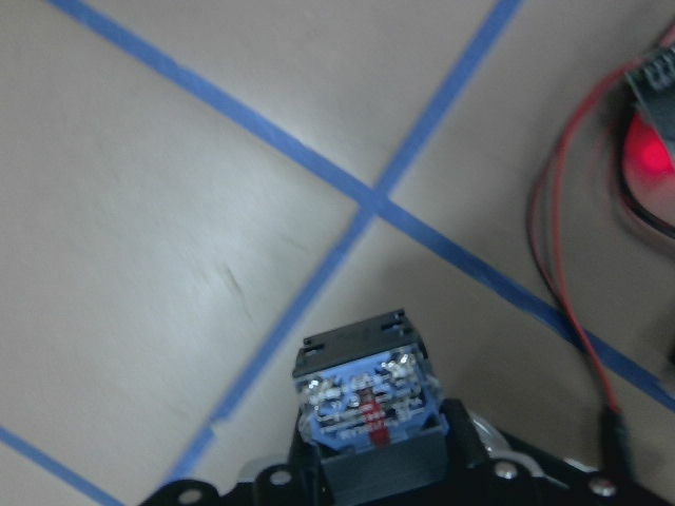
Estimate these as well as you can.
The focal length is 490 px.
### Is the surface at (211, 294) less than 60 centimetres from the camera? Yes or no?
Yes

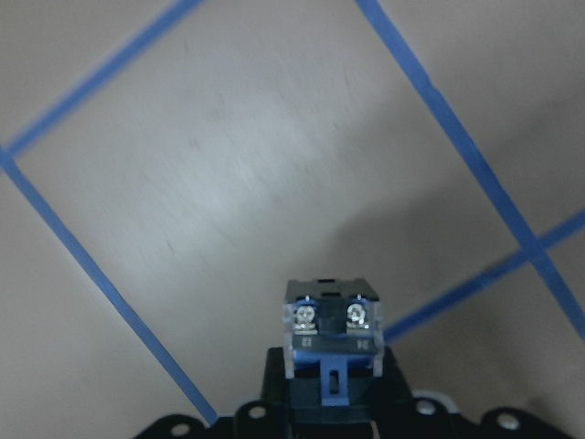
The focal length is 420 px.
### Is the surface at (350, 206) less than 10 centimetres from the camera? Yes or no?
No

